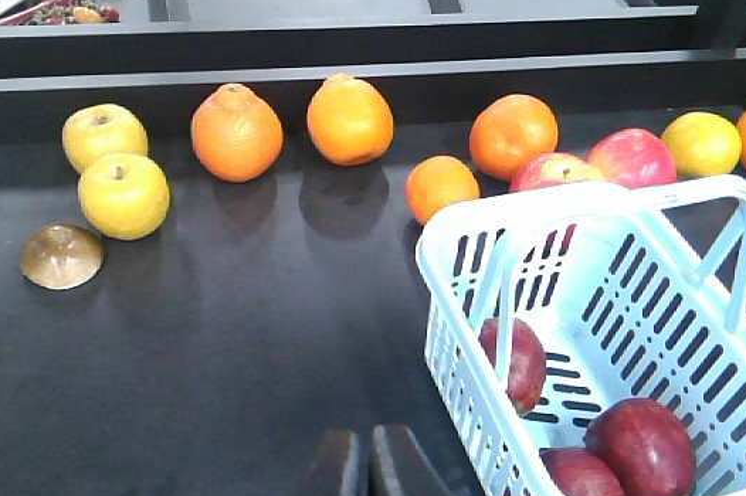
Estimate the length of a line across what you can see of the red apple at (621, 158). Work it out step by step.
Real span ~ 7.4 cm
Endpoints: (591, 163), (669, 152)
Span in pixels = sqrt((669 - 591)**2 + (163 - 152)**2) = 79 px
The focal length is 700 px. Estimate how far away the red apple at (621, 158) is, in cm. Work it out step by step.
Distance from the camera = focal length * real span / span in pixels = 700 * 7.4 / 79 = 65.6 cm
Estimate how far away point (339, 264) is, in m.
0.681
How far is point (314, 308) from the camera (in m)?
0.642
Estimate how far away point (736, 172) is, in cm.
80.7
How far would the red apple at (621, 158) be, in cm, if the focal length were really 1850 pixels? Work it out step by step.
Distance from the camera = focal length * real span / span in pixels = 1850 * 7.4 / 79 = 173.3 cm
